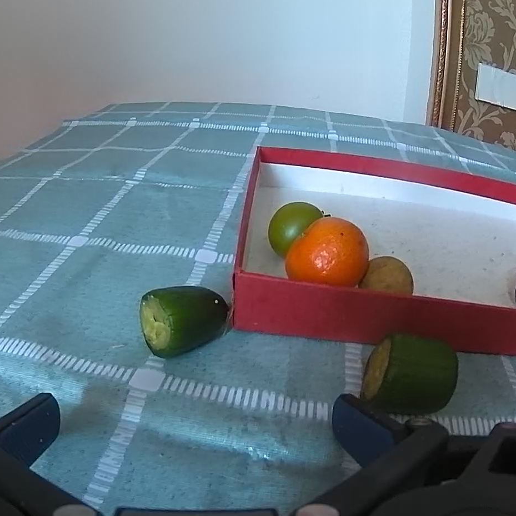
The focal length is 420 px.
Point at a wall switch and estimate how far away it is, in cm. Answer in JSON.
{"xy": [502, 88], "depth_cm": 67.5}
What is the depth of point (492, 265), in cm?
24.0
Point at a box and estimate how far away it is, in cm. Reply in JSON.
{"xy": [462, 231], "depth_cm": 27.7}
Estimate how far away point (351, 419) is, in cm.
12.0
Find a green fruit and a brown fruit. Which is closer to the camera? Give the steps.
Green fruit: pixel (292, 219), depth: about 22.6 cm
Brown fruit: pixel (388, 274), depth: about 19.0 cm
Compare the depths: 19.0 < 22.6
Closer: brown fruit
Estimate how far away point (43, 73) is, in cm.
75.1
